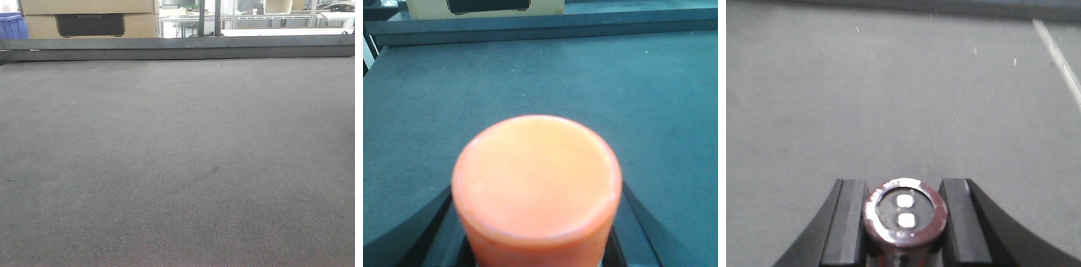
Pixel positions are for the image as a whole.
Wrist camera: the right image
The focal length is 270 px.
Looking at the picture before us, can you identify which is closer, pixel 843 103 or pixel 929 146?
pixel 929 146

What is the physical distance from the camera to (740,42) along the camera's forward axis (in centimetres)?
64.4

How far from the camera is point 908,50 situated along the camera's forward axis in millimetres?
656

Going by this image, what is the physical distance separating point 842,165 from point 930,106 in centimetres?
20.3

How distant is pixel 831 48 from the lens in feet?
2.123

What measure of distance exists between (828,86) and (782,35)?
9.31 inches

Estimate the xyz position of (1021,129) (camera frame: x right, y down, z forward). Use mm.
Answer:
(214, 7, 497)

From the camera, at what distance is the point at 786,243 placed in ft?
1.145

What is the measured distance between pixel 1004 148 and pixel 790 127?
0.369 meters

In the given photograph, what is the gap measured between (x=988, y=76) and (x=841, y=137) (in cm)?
34.4

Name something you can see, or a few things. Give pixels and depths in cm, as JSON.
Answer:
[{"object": "table", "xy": [893, 83], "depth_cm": 57.1}, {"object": "cylindrical capacitor", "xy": [904, 211], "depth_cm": 8.9}]

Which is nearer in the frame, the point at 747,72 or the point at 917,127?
the point at 917,127

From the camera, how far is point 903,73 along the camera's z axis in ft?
1.954

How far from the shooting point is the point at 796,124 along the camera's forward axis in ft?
1.588

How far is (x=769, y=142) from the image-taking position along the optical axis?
455mm

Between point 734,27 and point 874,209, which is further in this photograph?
point 734,27

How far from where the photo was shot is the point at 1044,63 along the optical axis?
640 millimetres

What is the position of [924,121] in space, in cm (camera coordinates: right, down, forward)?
(3.9, -0.7, 50.0)
